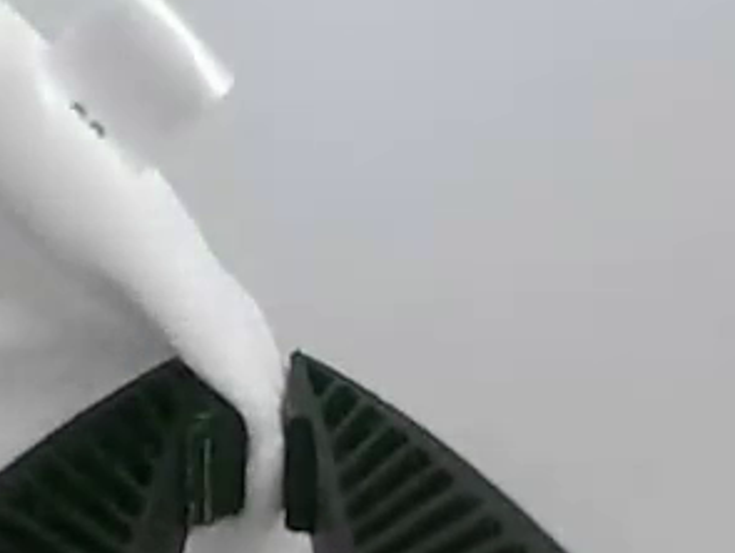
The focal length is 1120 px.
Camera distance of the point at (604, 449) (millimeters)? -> 587 mm.
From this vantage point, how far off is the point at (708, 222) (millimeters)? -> 521 mm.
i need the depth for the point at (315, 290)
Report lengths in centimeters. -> 54.9 cm.
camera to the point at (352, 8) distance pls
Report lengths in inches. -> 19.0 in.
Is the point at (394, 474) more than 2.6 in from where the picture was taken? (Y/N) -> Y.
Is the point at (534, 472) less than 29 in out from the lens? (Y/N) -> Y.
